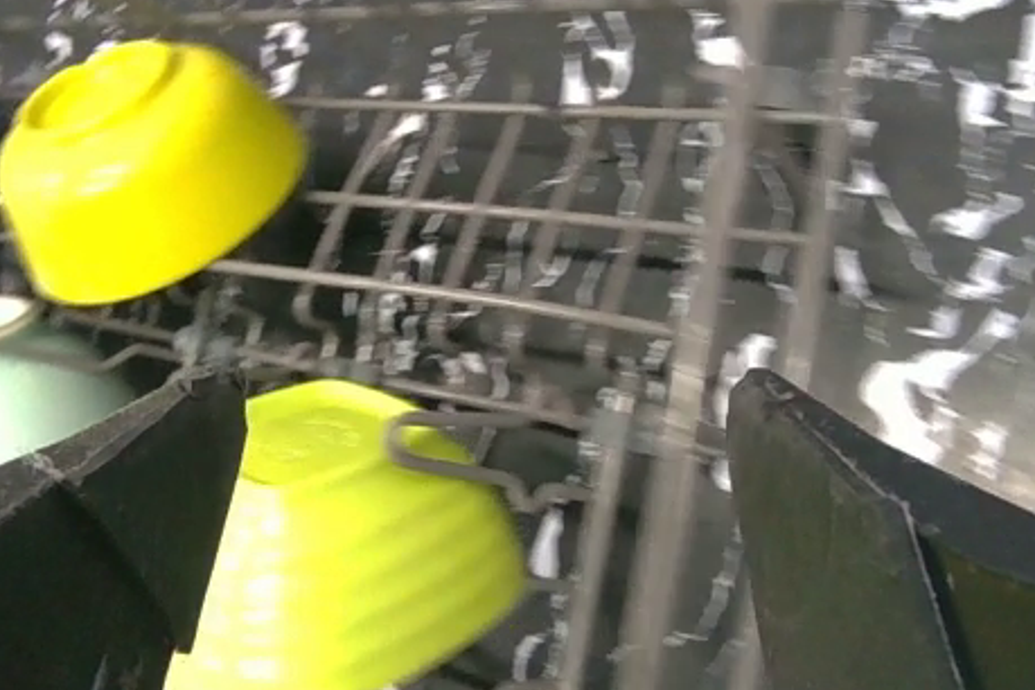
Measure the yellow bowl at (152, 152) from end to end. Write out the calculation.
Physical size ≈ 10.0 cm
Endpoints: (13, 229), (269, 100)
Size in the image = √((269 − 13)² + (229 − 100)²) = 287 px
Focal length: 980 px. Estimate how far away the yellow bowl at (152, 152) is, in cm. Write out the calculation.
Distance = focal length × physical size / size in the image = 980 × 10.0 / 287 = 34.1 cm
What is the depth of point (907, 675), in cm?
8.1
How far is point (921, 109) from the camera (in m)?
0.323
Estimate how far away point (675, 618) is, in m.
0.318
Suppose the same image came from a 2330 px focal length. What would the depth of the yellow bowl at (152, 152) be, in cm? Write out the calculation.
Distance = focal length × physical size / size in the image = 2330 × 10.0 / 287 = 81.2 cm
